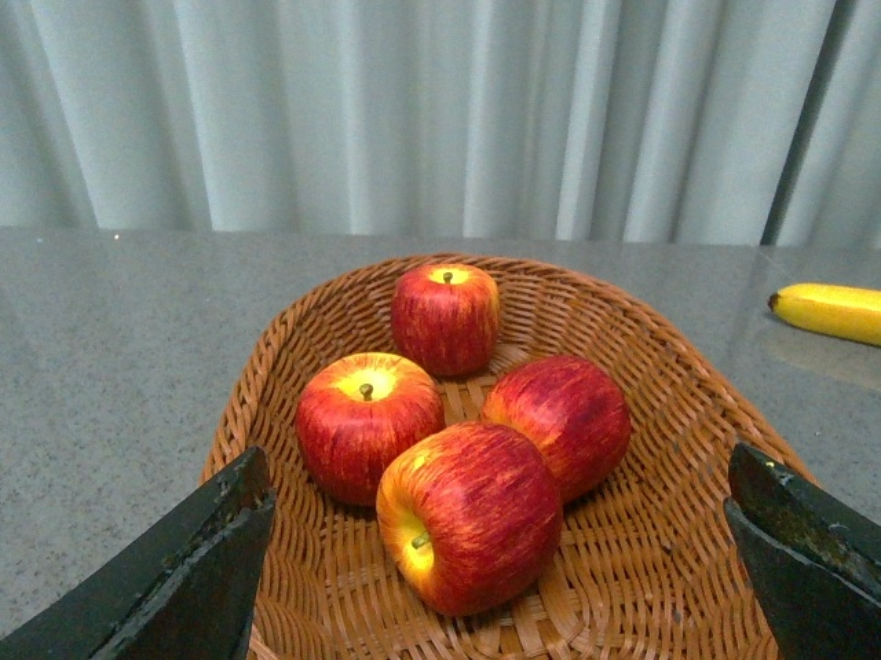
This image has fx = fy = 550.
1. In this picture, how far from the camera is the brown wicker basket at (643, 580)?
23.5 centimeters
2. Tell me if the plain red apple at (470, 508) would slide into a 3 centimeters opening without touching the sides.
No
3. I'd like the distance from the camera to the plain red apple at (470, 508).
19.2 centimeters
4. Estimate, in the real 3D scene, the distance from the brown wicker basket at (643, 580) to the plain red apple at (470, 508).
9.9 centimeters
